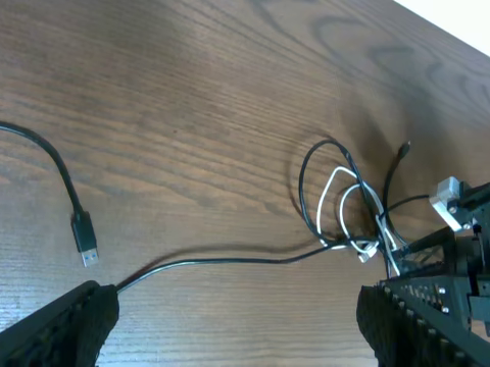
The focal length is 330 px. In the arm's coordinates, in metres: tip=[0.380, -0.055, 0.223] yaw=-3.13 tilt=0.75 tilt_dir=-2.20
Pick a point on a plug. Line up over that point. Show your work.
Plug: pixel (86, 245)
Where the gripper would land: (112, 247)
Error right in the picture ≈ -0.022 m
Error up in the picture ≈ 0.002 m
Picture right, in the arm's axes = (cos(yaw), sin(yaw)) = (cos(-3.13), sin(-3.13)) = (-1.000, -0.012)
Picture up, in the arm's axes = (-sin(yaw), cos(yaw)) = (0.012, -1.000)
Move = error right * picture right + error up * picture up = -0.022 * (-1.000, -0.012) + 0.002 * (0.012, -1.000) = (0.022, -0.002) m
New position = tip + move = (0.380, -0.055) + (0.022, -0.002) = (0.402, -0.057) m
Length of the move = sqrt(0.022^2 + (-0.002)^2) = 0.022 m
Lined up to begin with (within 0.02 m)? 0.022 >= 0.02, so no
